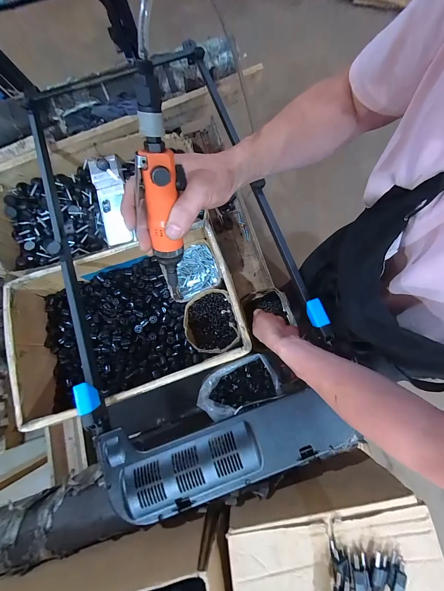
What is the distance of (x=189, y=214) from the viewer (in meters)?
0.29

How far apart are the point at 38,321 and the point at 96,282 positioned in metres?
0.17

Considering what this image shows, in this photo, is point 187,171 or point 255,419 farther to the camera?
point 255,419

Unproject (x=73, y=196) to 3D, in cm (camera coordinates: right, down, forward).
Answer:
(-46.8, -32.6, 81.4)

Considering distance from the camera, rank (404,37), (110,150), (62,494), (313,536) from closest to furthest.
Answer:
(404,37)
(313,536)
(62,494)
(110,150)

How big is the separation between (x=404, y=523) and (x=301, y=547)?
0.18 m

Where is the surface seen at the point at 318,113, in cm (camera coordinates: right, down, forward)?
(13.5, -25.5, 32.9)

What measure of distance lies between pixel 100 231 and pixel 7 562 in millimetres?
746

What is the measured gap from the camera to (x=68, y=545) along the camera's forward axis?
0.52 meters

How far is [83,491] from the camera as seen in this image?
21.44 inches

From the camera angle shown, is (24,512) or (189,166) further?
(24,512)

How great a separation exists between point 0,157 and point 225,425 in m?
1.02

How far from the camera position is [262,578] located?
443 mm

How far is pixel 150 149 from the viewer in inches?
10.00

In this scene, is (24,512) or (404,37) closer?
(404,37)

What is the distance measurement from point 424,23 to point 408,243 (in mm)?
197

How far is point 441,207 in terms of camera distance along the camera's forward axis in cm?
22.8

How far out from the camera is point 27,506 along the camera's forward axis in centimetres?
55.6

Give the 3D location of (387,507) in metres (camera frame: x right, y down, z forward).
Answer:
(0.285, 0.357, 0.438)

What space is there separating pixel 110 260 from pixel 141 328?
19.9 centimetres

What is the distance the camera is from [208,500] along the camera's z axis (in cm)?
46.6

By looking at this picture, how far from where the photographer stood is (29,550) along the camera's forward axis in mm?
512

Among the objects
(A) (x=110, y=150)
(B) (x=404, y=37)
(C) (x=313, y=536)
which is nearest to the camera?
(B) (x=404, y=37)
